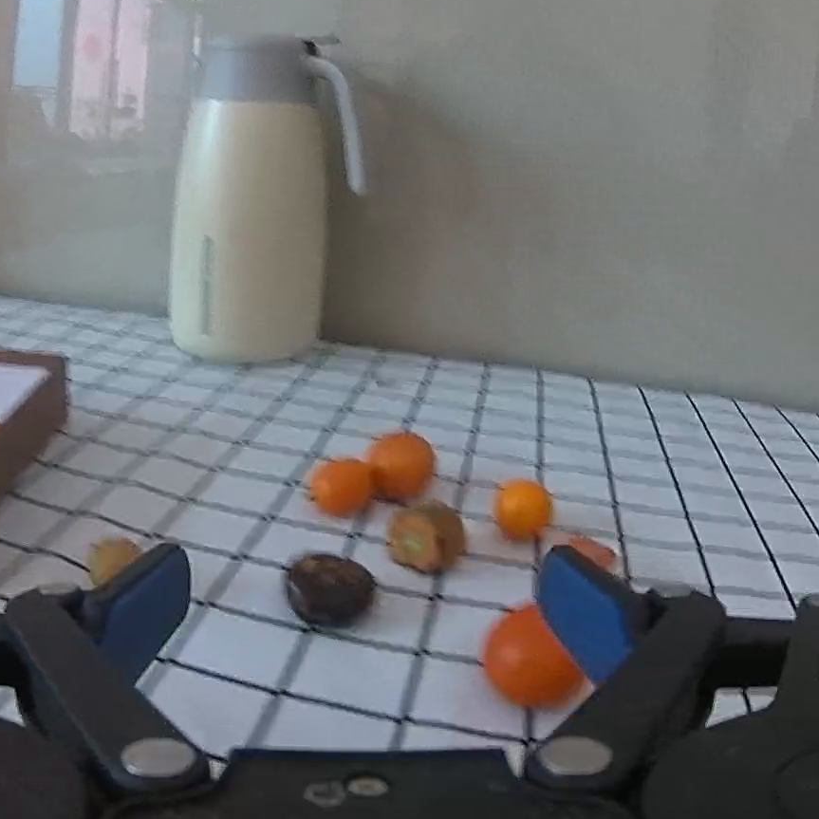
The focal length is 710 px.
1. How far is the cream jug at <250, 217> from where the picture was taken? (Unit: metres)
0.547 m.
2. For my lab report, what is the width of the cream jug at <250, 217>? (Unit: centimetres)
12.9 cm.
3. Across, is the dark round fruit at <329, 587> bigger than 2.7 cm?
Yes.
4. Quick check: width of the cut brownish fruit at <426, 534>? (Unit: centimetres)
3.8 cm.
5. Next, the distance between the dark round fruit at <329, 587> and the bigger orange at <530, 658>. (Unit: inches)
3.5 in.
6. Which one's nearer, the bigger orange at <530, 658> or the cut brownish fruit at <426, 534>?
The bigger orange.
